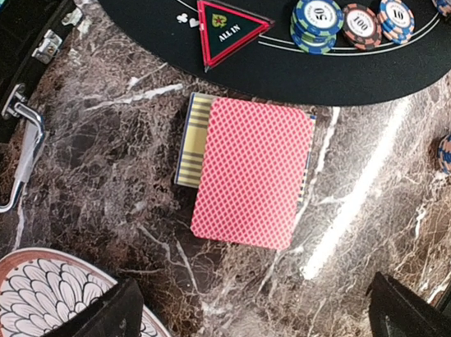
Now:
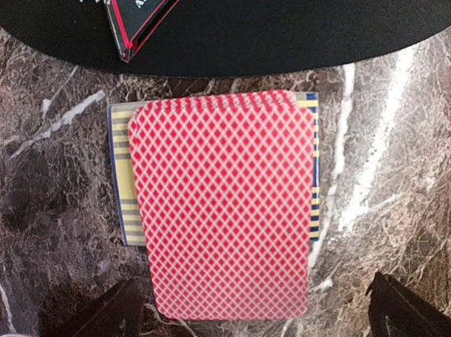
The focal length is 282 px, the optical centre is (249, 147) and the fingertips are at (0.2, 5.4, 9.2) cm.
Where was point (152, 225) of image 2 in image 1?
[207, 172]
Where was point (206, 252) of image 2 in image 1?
[236, 196]
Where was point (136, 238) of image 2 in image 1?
[186, 179]
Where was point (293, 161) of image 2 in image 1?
[300, 149]
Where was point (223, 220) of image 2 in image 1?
[251, 178]
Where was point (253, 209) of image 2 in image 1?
[271, 174]
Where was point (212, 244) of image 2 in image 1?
[241, 191]
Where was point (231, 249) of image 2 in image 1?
[251, 197]
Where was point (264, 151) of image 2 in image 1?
[286, 140]
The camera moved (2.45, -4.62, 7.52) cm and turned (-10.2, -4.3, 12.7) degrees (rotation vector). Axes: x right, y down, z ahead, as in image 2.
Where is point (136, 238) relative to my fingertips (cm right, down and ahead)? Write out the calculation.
In image 1: (186, 179)
Lens distortion: noticeable, but triangulation still works here
With the camera's turn undone = (186, 179) rotated by (10.2, 4.3, -12.7) degrees = (211, 139)
Disparity in y = 139 - 238 = -99 px
Pixels from centre = 139 - 147 = -8 px
Depth = (focal length · move down - pixels from centre · move ahead) / disparity = (282 · (-4.62) - (-8) · 7.52) / (-99) = (-1302.84 - (-60.16)) / (-99) = -1242.68 / (-99) = 12.6 cm
Right of the camera ≈ -5.5 cm
Down from the camera ≈ 4.4 cm
From the fingertips = (right, down, depth) - fingertips = (-5.5, 4.4, 12.6) - (0.2, 5.4, 9.2) = (-5.7, -1.0, 3.4) cm
If I closed now, would that point be between the fingertips? no
